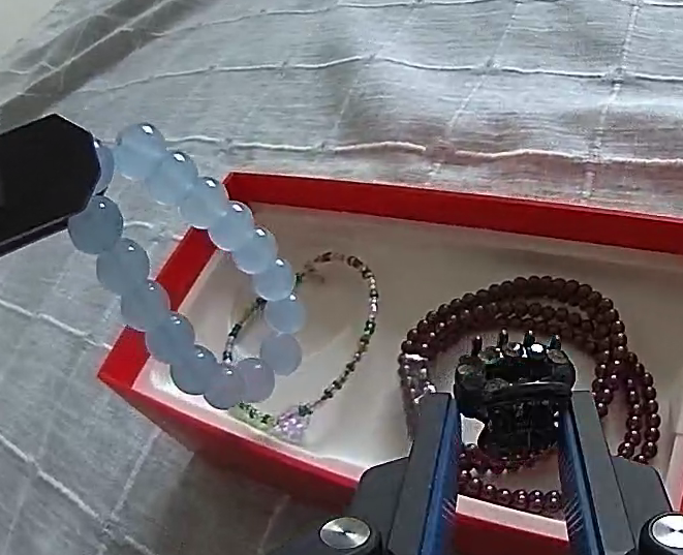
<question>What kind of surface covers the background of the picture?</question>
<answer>A pale grey-white cloth with a grid pattern</answer>
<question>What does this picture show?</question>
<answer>A light blue bead bracelet hangs from a black object at the left, over an open red box with a white interior holding other beaded jewelry, while a gripper's jaws hold a small black item in the foreground.</answer>
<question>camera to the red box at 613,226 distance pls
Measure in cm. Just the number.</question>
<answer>16.3</answer>
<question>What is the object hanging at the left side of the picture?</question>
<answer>A light blue beaded bracelet</answer>
